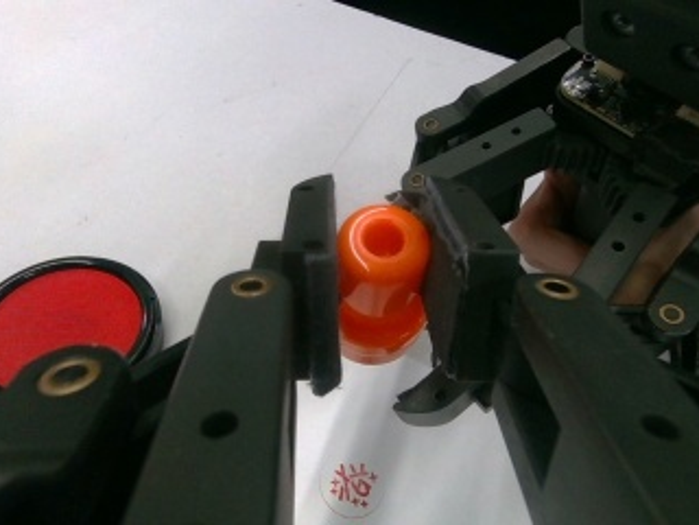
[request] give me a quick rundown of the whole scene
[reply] Two dark gripper jaws are closed on a shiny orange piece above a white surface. A round red pad with a black rim sits on the left, and a small red printed mark is visible near the bottom. More dark robot hardware and part of someone's hand show on the right.
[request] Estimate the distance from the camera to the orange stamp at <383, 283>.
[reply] ~9.6 cm
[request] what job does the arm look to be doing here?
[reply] Stamping a mark on paper
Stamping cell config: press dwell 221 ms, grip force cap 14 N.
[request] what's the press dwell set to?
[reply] The press dwell is 221 ms.
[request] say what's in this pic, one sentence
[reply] A dark gripper holds a glossy orange stamp-like piece over a white surface, with a round red pad off to the left.
